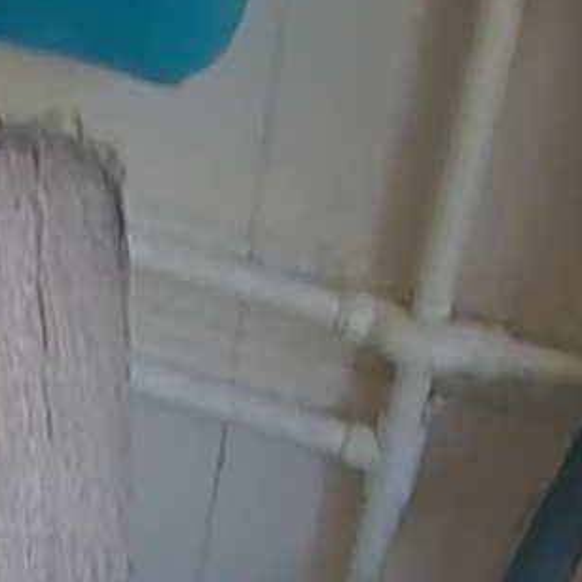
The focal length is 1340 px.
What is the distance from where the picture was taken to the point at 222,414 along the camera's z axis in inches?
32.25

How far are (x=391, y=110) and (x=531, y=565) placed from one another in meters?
0.255

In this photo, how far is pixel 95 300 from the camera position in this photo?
0.385 meters

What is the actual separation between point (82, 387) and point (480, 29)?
1.252 ft

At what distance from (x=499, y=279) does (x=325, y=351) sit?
0.113 m

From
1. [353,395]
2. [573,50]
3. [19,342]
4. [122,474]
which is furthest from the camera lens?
[353,395]

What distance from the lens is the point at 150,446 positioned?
0.844 meters

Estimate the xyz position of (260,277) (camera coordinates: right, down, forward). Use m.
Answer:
(-0.018, -0.008, 0.779)

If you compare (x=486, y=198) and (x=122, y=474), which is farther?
(x=486, y=198)

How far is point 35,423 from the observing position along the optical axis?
36.5cm

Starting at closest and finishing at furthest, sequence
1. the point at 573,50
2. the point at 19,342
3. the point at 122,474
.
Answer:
the point at 19,342 < the point at 122,474 < the point at 573,50

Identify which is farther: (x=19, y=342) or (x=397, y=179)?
(x=397, y=179)

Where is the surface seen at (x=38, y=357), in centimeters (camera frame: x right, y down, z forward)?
(-6.9, 1.8, 36.3)

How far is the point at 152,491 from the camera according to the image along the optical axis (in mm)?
869

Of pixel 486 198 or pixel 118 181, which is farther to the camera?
pixel 486 198

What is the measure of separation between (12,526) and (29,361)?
4.5 cm

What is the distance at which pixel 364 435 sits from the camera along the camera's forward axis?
788 mm

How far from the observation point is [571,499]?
71.1 centimetres

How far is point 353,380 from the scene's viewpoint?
2.608 feet

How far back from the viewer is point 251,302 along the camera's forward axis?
31.06 inches

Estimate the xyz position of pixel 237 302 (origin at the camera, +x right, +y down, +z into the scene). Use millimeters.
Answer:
(-32, 7, 790)

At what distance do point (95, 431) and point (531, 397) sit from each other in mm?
403

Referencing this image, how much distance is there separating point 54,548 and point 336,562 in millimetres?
522
